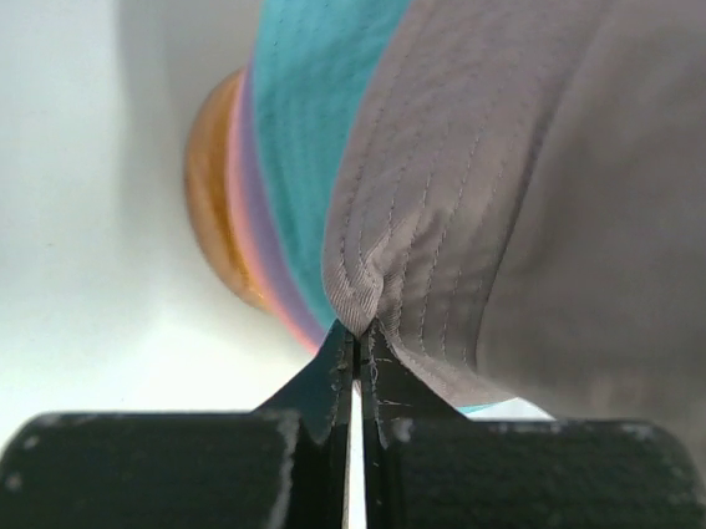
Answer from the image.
Tell me the distance from the camera to the cloth at [396, 218].
(a) 37 mm
(b) 140 mm
(c) 90 mm
(d) 58 mm
Answer:
(b)
Report the depth value at the teal hat at [315, 106].
(a) 101 mm
(b) 154 mm
(c) 234 mm
Answer:
(b)
What is the depth value of the surface at [348, 430]?
(a) 69 mm
(b) 133 mm
Answer:
(a)
Okay, the surface at [354, 60] versus the surface at [136, 163]: which one's closer to the camera?
(a) the surface at [354, 60]
(b) the surface at [136, 163]
Answer:
(a)
So how far away from us is the surface at [260, 299] in this picture?
(a) 506 mm
(b) 254 mm
Answer:
(b)
